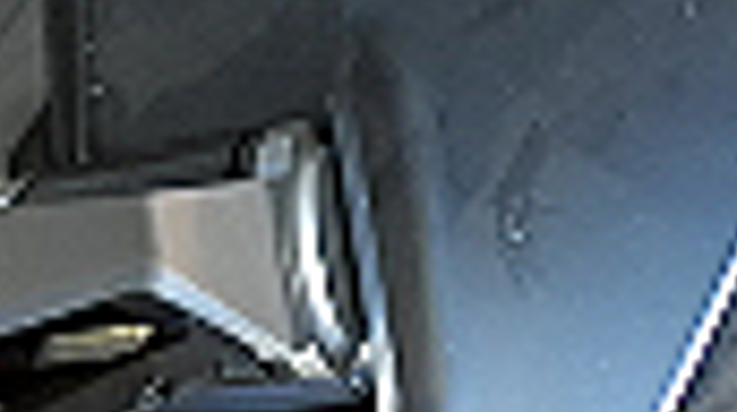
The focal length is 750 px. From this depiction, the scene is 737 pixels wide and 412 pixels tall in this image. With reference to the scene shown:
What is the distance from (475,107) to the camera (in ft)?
1.29

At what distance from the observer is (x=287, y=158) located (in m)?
0.34

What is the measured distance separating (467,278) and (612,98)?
113mm

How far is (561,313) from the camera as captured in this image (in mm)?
376

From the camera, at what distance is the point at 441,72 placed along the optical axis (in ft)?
1.30

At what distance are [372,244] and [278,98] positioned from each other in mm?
121

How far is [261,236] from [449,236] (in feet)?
0.41

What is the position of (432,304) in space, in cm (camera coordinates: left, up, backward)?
(-3.2, -5.1, -38.9)

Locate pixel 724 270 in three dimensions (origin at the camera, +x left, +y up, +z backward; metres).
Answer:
(-0.162, -0.030, -0.358)

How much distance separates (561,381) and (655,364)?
0.04 meters

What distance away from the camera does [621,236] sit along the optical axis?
0.37 metres

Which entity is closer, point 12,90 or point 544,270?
point 544,270

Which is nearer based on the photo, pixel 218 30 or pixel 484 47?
pixel 484 47

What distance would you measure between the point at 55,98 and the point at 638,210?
0.35 m

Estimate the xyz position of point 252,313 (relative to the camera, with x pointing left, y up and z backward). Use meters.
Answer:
(0.045, -0.041, -0.284)

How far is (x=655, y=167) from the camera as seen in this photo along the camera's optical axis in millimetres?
372

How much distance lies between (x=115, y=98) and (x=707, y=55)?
0.34 metres

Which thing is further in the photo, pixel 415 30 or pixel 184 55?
pixel 184 55

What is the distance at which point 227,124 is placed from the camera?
450 mm

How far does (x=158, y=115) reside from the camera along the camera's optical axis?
1.517 feet

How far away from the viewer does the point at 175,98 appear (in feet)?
1.51
